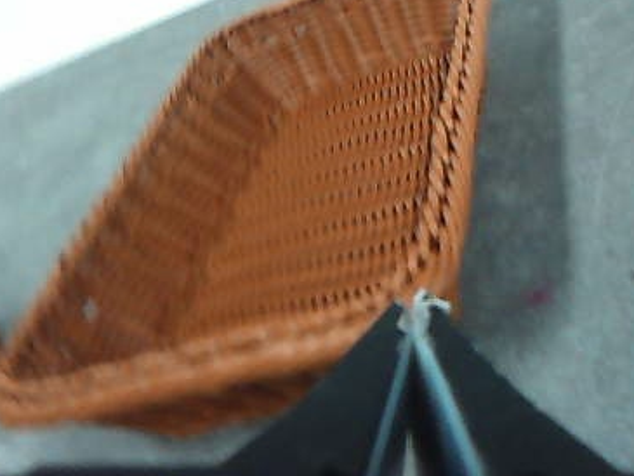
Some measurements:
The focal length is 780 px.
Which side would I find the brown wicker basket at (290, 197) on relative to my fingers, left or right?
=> Looks like left.
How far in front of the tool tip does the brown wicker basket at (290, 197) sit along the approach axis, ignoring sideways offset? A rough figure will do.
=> About 0.25m.
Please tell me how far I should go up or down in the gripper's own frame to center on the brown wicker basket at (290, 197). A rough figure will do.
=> Go 0.09m down.
